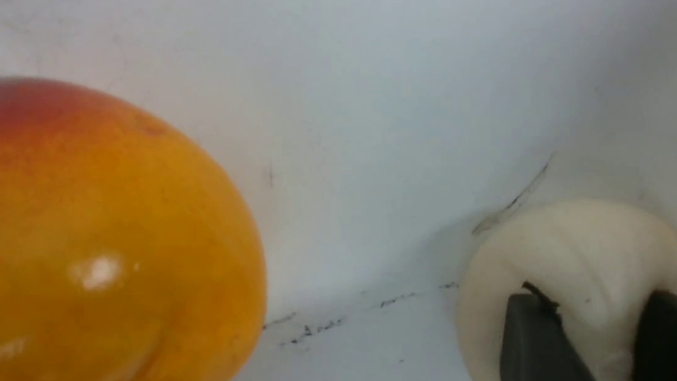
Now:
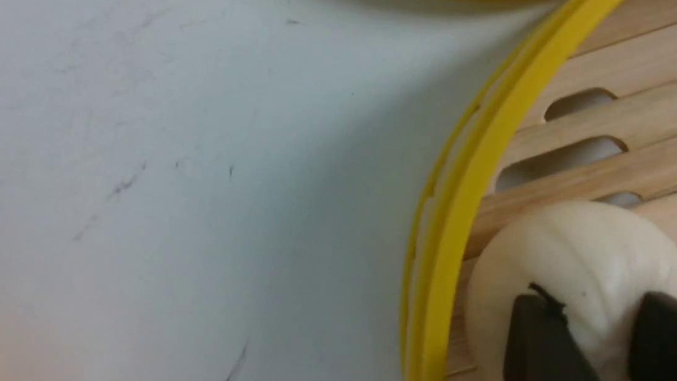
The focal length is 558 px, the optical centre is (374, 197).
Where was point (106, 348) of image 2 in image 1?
[377, 123]
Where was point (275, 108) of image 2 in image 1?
out of view
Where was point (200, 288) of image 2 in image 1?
[519, 64]
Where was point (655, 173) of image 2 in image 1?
out of view
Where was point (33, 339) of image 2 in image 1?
[283, 95]
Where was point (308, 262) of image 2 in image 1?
out of view
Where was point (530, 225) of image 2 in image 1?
moved
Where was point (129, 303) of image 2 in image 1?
[418, 68]
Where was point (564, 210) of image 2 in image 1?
moved
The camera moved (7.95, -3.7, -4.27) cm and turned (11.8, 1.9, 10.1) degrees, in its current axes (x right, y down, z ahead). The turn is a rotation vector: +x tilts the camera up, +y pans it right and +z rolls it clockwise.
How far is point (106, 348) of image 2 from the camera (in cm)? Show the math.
Match in image 1: (377, 123)
Lens distortion: small
Corrected for the turn = (377, 123) rotated by (-11.8, -1.9, -10.1) degrees = (356, 240)
Parallax in x = 356 - 106 = 250 px
Pixels from centre = 356 - 374 = -18 px
Depth = (focal length * move right - pixels from centre * move ahead) / parallax = (558 * 7.95 - (-18) * (-4.27)) / 250 = (4436.1 - 76.86) / 250 = 4359.24 / 250 = 17.4 cm
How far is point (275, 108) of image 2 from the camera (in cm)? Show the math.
Match in image 1: out of view, so can't triangulate
Estimated depth ~ 17.4 cm
